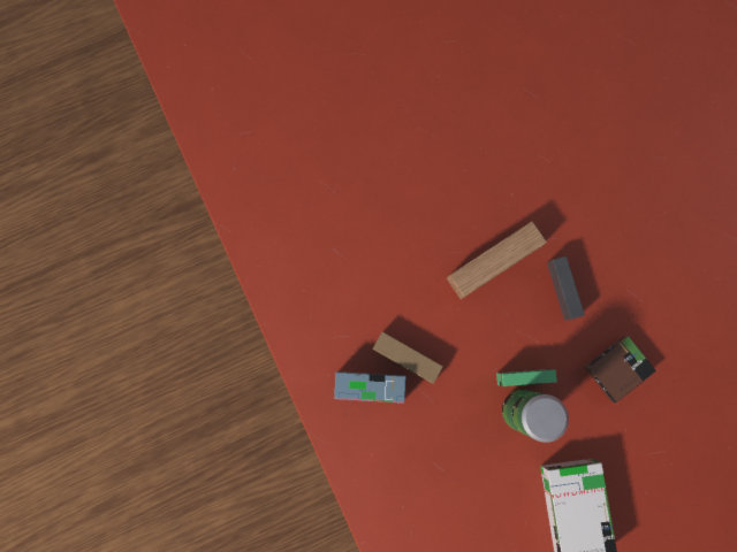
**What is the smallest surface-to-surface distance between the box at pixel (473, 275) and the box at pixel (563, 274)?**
0.022 metres.

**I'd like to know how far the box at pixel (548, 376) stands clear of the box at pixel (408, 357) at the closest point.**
0.073 metres.

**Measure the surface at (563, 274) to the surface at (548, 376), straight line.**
0.134 metres.

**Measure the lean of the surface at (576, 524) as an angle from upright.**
90°.

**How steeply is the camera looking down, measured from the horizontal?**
83°.

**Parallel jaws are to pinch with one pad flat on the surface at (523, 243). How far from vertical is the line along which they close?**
0°.

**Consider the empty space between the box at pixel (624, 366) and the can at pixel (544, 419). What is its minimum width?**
0.074 metres.

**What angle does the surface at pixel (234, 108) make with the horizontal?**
0°.

